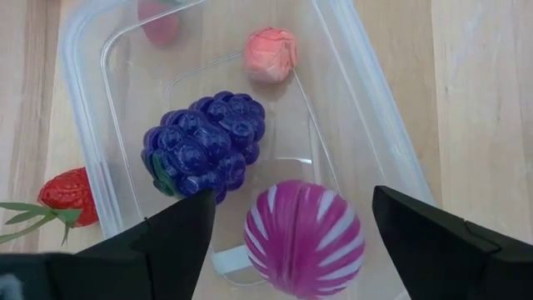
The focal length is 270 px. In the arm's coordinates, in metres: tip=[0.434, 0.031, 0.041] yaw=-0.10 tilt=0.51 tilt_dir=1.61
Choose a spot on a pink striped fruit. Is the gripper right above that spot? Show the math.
Pink striped fruit: pixel (304, 242)
Spot straight below the gripper: (293, 196)
Gap right in the image ≈ 0.004 m
Gap up in the image ≈ -0.018 m
Image right, in the arm's axes = (cos(yaw), sin(yaw)) = (cos(-0.10), sin(-0.10)) = (0.995, -0.100)
Image up, in the arm's axes = (-sin(yaw), cos(yaw)) = (0.100, 0.995)
Move = gap right × image right + gap up × image up = 0.004 × (0.995, -0.100) + (-0.018) × (0.100, 0.995) = (0.002, -0.018) m
Goal = tip + move = (0.434, 0.031) + (0.002, -0.018) = (0.436, 0.013) m
Length of the move = √(0.002² + (-0.018)²) = 0.018 m
Lined up (within 0.02 m)? 0.018 < 0.02, so yes
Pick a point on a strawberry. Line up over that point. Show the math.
Strawberry: pixel (65, 200)
Spot straight below the gripper: (293, 196)
Gap right in the image ≈ -0.110 m
Gap up in the image ≈ -0.003 m
Image right, in the arm's axes = (cos(yaw), sin(yaw)) = (cos(-0.10), sin(-0.10)) = (0.995, -0.100)
Image up, in the arm's axes = (-sin(yaw), cos(yaw)) = (0.100, 0.995)
Move = gap right × image right + gap up × image up = -0.110 × (0.995, -0.100) + (-0.003) × (0.100, 0.995) = (-0.110, 0.008) m
Goal = tip + move = (0.434, 0.031) + (-0.110, 0.008) = (0.324, 0.039) m
Length of the move = √((-0.110)² + 0.008²) = 0.110 m
Lined up already (within 0.02 m)? 0.110 ≥ 0.02, so no
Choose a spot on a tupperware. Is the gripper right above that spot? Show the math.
Tupperware: pixel (336, 144)
Spot straight below the gripper: (293, 196)
Gap right in the image ≈ 0.025 m
Gap up in the image ≈ 0.029 m
Image right, in the arm's axes = (cos(yaw), sin(yaw)) = (cos(-0.10), sin(-0.10)) = (0.995, -0.100)
Image up, in the arm's axes = (-sin(yaw), cos(yaw)) = (0.100, 0.995)
Move = gap right × image right + gap up × image up = 0.025 × (0.995, -0.100) + 0.029 × (0.100, 0.995) = (0.028, 0.026) m
Goal = tip + move = (0.434, 0.031) + (0.028, 0.026) = (0.462, 0.057) m
Length of the move = √(0.028² + 0.026²) = 0.038 m
Lined up (within 0.02 m)? 0.038 ≥ 0.02, so no
